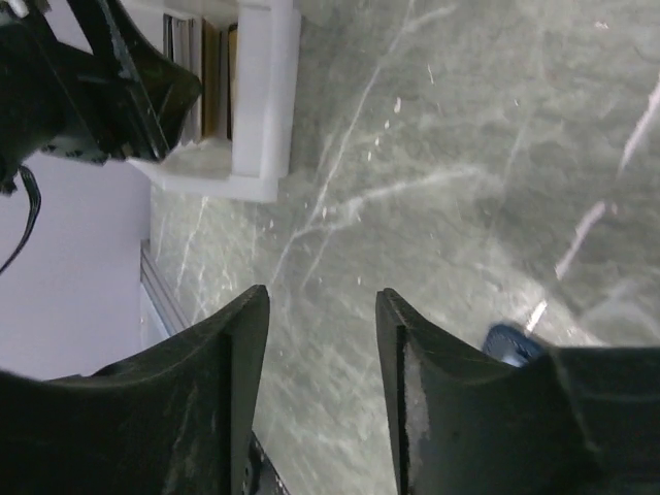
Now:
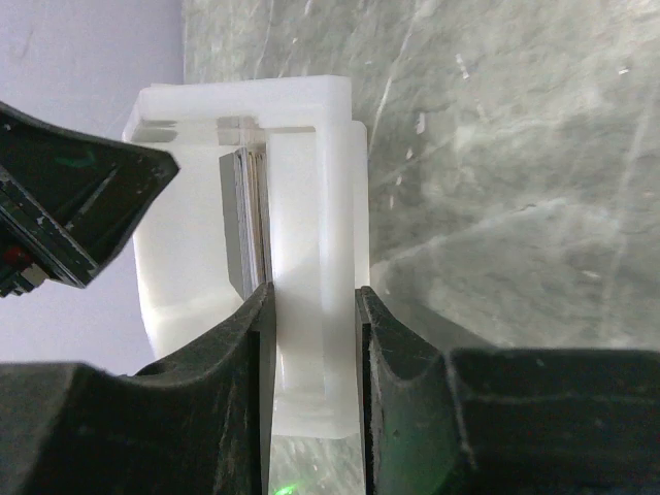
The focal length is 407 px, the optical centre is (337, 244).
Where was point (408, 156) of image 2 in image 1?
[386, 126]
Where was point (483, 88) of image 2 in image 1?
[441, 92]
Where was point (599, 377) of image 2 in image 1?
on the gripper
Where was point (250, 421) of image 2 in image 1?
on the gripper
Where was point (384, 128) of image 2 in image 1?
[369, 102]
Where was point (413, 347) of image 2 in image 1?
on the gripper
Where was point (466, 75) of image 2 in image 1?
[432, 81]
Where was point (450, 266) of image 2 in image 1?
[406, 203]
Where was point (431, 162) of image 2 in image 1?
[402, 133]
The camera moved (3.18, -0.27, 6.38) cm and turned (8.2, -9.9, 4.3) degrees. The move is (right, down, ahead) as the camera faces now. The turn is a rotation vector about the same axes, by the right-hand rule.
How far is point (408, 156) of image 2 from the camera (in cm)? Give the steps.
Match in image 1: (386, 126)
Lens distortion: small
With the camera's turn undone = (386, 126) rotated by (-8.2, 9.9, -4.3) degrees = (450, 178)
Shift in x = 450 - 408 = 42 px
Pixels from centre = 450 - 337 = 113 px
Depth = (focal length · move right - pixels from centre · move ahead) / shift = (407 · 3.18 - 113 · 6.38) / 42 = (1294.26 - 720.94) / 42 = 573.32 / 42 = 13.7 cm
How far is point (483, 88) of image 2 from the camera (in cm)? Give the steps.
Match in image 1: (441, 92)
Lens distortion: small
With the camera's turn undone = (441, 92) rotated by (-8.2, 9.9, -4.3) degrees = (504, 139)
Shift in y = 139 - 88 = 51 px
Pixels from centre = 139 - 244 = -105 px
Depth = (focal length · move down - pixels from centre · move ahead) / shift = (407 · (-0.27) - (-105) · 6.38) / 51 = (-109.89 - (-669.9)) / 51 = 560.01 / 51 = 11.0 cm
